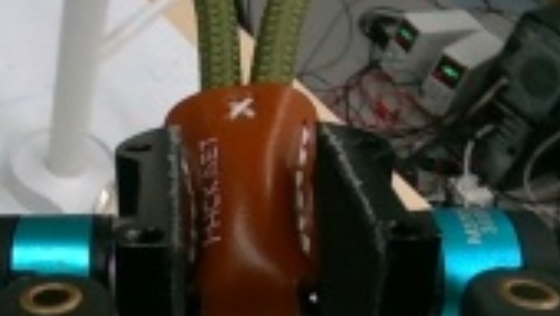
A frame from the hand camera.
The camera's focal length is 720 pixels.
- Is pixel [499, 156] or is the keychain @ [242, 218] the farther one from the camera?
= pixel [499, 156]
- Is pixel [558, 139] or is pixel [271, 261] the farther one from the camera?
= pixel [558, 139]
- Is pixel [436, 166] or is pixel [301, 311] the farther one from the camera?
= pixel [436, 166]
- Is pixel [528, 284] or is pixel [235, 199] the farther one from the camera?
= pixel [235, 199]
